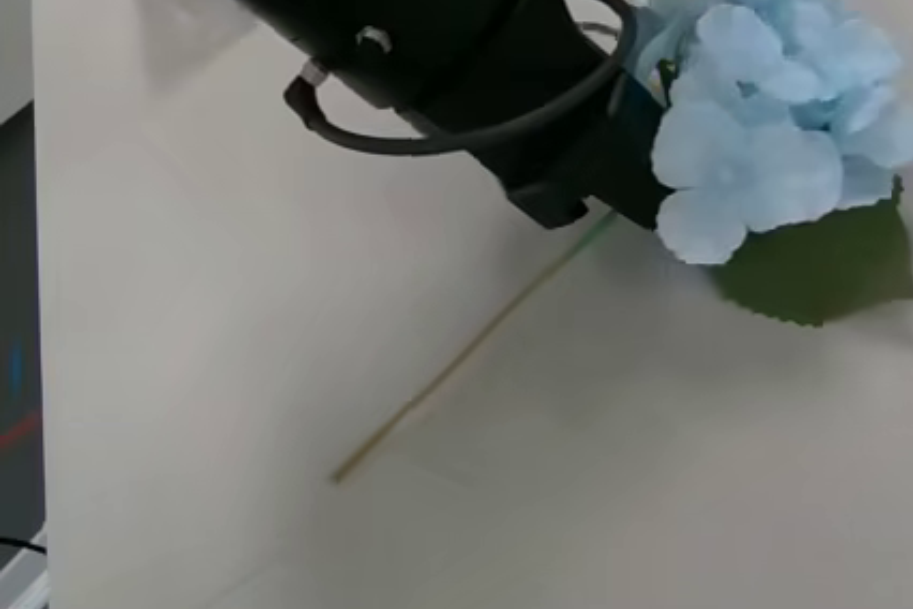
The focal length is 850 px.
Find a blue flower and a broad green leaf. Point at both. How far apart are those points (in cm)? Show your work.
Blue flower: at (770, 99), depth ~ 29.7 cm
Broad green leaf: at (834, 266), depth ~ 34.3 cm
Difference in the image plane ~ 7.2 cm
Depth difference = 34.3 - 29.7 = 4.6 cm
Straight-line distance = sqrt(difference in the image plane**2 + depth difference**2) = sqrt(7.2**2 + 4.6**2) = 8.5 cm
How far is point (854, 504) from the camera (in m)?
0.30
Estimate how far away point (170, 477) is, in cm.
45.4
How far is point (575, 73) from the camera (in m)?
0.30
